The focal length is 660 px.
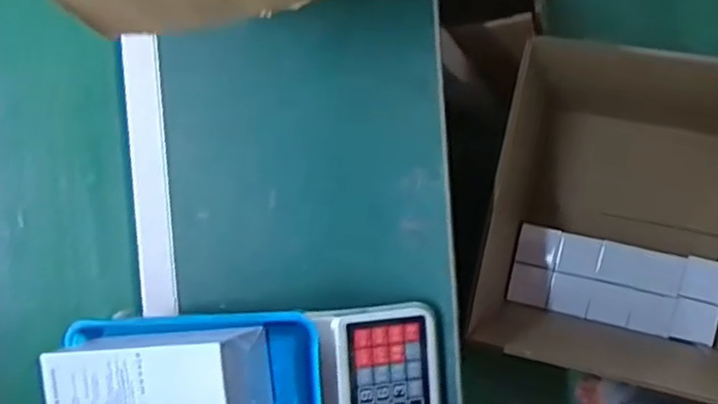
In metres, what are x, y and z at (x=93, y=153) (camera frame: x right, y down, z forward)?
(-0.300, -0.054, 0.812)

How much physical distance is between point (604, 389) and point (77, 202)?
1.020 metres

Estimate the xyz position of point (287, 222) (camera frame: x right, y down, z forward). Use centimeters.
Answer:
(-7.4, 2.3, 72.9)

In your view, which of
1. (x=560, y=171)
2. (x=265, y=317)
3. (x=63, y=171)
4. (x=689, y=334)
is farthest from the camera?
(x=560, y=171)

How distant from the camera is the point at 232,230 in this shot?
72.2 centimetres

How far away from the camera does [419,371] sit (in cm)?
61.2

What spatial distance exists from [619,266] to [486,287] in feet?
0.811

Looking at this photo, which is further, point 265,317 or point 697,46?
point 697,46

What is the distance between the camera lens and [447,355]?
63.6 centimetres

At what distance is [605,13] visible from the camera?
1.379 m

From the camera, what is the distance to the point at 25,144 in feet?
2.688

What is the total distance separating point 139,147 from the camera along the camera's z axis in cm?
77.4

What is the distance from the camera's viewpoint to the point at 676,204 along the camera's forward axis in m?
1.273

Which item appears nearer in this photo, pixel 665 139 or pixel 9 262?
pixel 9 262

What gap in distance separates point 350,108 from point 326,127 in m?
0.033

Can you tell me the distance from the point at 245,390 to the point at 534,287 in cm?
78.7

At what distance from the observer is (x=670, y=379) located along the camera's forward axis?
0.921 meters

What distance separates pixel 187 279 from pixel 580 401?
942mm

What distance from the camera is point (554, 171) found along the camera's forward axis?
1342mm

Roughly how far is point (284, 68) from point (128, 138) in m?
0.206

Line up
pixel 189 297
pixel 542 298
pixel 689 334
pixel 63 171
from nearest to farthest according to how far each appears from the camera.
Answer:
1. pixel 189 297
2. pixel 63 171
3. pixel 689 334
4. pixel 542 298

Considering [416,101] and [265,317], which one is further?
[416,101]

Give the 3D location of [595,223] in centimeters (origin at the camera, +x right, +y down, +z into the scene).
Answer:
(50.0, 4.5, 134.9)
